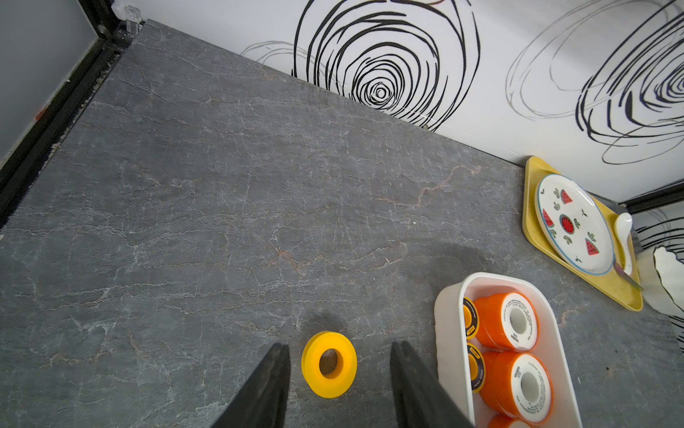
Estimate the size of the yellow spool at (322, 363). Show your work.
Actual size ≈ 6.1 cm
Edges: (301, 362), (356, 367)
Apparent size = √((356 − 301)² + (367 − 362)²) = 55 px
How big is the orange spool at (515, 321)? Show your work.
Actual size ≈ 8.1 cm
Edges: (481, 323), (537, 320)
Apparent size = √((537 − 481)² + (323 − 320)²) = 56 px
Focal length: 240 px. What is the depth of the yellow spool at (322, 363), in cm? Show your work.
Depth = focal length × actual size ÷ apparent size = 240 × 6.1 ÷ 55 = 26.6 cm
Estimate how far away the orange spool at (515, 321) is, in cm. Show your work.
Depth = focal length × actual size ÷ apparent size = 240 × 8.1 ÷ 56 = 34.7 cm
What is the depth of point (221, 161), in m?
0.318
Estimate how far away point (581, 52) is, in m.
0.368
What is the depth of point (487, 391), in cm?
30.8
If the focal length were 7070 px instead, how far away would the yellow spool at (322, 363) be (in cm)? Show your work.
Depth = focal length × actual size ÷ apparent size = 7070 × 6.1 ÷ 55 = 784.1 cm
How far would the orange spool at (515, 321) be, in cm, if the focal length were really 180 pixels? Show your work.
Depth = focal length × actual size ÷ apparent size = 180 × 8.1 ÷ 56 = 26.0 cm
